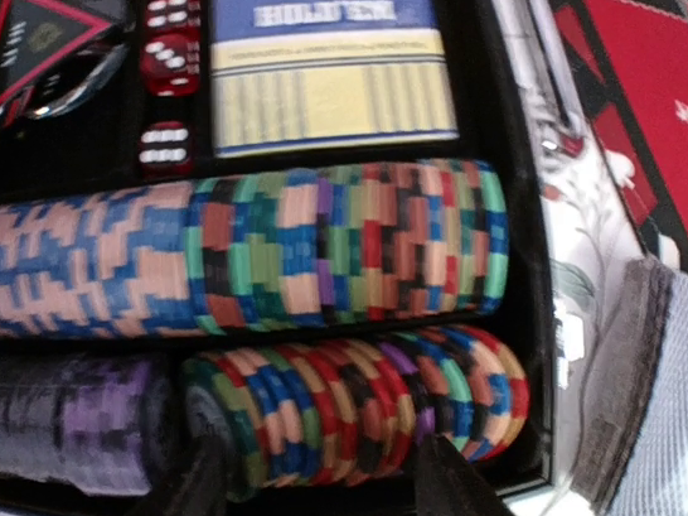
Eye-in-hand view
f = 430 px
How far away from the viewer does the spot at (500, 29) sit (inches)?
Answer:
In this image, the depth of the spot at (500, 29) is roughly 4.2in.
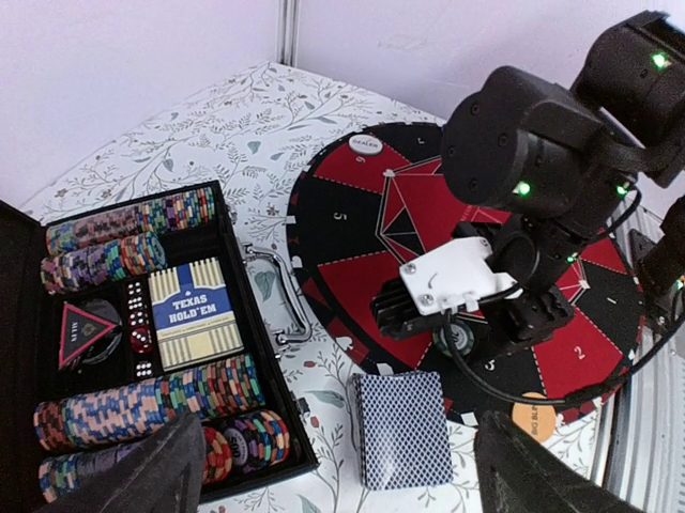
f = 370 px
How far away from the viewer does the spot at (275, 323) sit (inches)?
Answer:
In this image, the depth of the spot at (275, 323) is roughly 12.1in.
